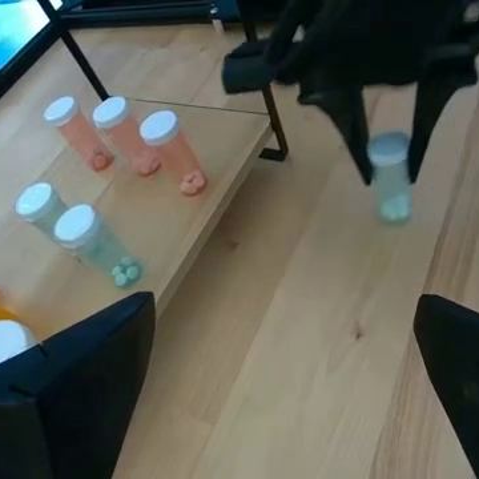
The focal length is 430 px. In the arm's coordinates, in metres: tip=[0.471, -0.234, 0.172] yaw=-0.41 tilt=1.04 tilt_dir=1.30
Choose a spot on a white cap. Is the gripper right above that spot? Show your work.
White cap: pixel (390, 149)
Where the gripper would land: (337, 462)
Offset right in the image: about 0.059 m
Offset up in the image: about 0.155 m
Image right, in the arm's axes = (cos(yaw), sin(yaw)) = (cos(-0.41), sin(-0.41)) = (0.917, -0.399)
Image up, in the arm's axes = (-sin(yaw), cos(yaw)) = (0.399, 0.917)
Move = offset right * image right + offset up * image up = 0.059 * (0.917, -0.399) + 0.155 * (0.399, 0.917) = (0.116, 0.119) m
Goal = tip + move = (0.471, -0.234) + (0.116, 0.119) = (0.587, -0.115) m
Length of the move = sqrt(0.116^2 + 0.119^2) = 0.166 m
Lined up (within 0.02 m)? 0.166 >= 0.02, so no
